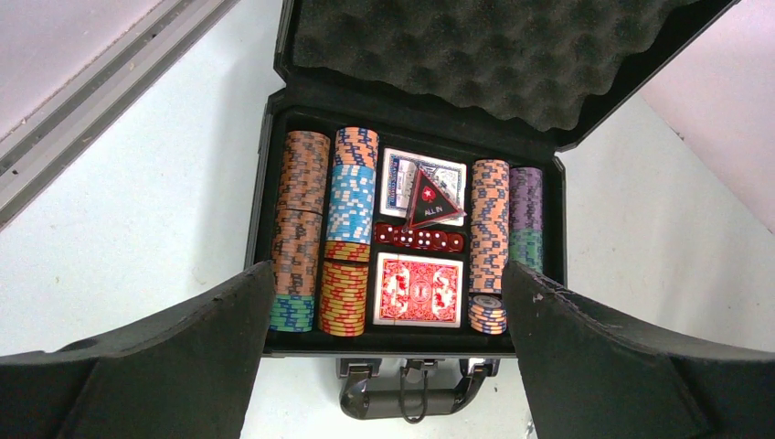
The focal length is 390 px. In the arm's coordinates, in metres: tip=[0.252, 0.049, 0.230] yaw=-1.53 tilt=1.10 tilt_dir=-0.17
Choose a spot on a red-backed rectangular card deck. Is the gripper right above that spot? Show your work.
Red-backed rectangular card deck: at (418, 287)
Where the gripper would land: (303, 283)
Gap right in the picture: about 0.110 m
Gap up in the picture: about -0.002 m
Picture right, in the arm's axes = (cos(yaw), sin(yaw)) = (cos(-1.53), sin(-1.53)) = (0.041, -0.999)
Picture up, in the arm's axes = (-sin(yaw), cos(yaw)) = (0.999, 0.041)
Move = gap right * picture right + gap up * picture up = 0.110 * (0.041, -0.999) + (-0.002) * (0.999, 0.041) = (0.003, -0.110) m
New position = tip + move = (0.252, 0.049) + (0.003, -0.110) = (0.255, -0.061) m
Length of the move = sqrt(0.003^2 + (-0.110)^2) = 0.110 m
Lined up (within 0.02 m)? 0.110 >= 0.02, so no
